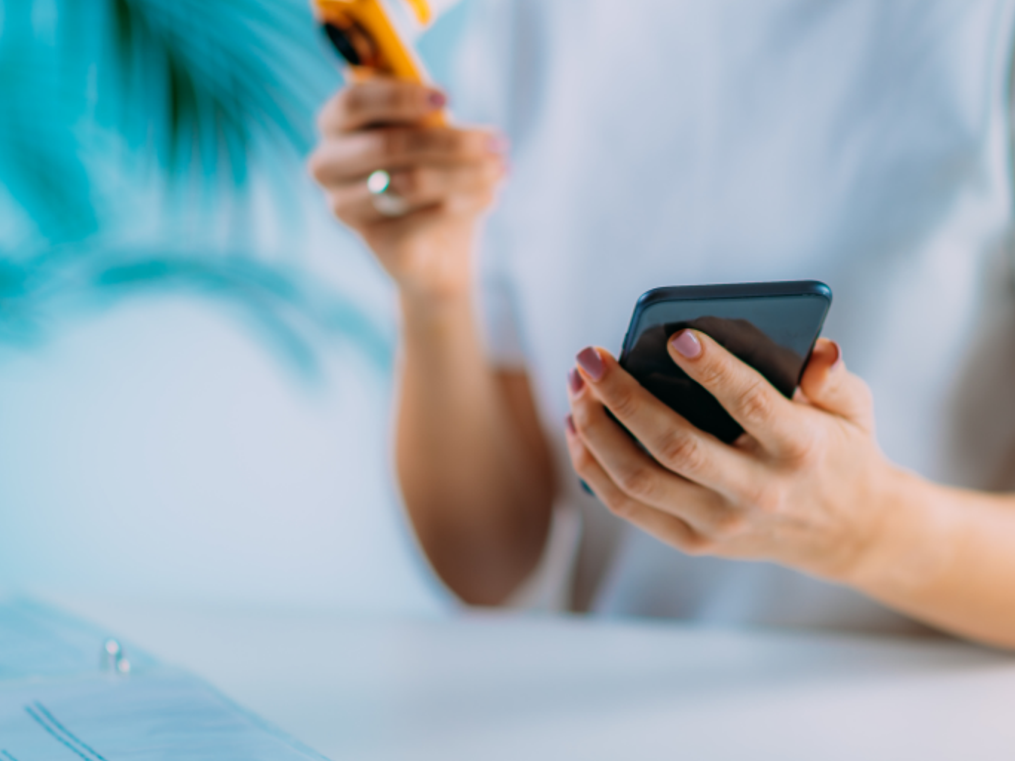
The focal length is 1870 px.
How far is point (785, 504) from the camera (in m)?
0.706
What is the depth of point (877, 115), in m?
0.926
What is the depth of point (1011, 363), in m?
0.904
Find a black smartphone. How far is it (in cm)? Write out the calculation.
Location: (737, 329)
Edges: (621, 366), (831, 306)
Apparent size = sqrt((831 - 621)**2 + (366 - 306)**2) = 218 px
True size ~ 7.8 cm
Distance from the camera = focal length * true size / apparent size = 1870 * 7.8 / 218 = 66.9 cm
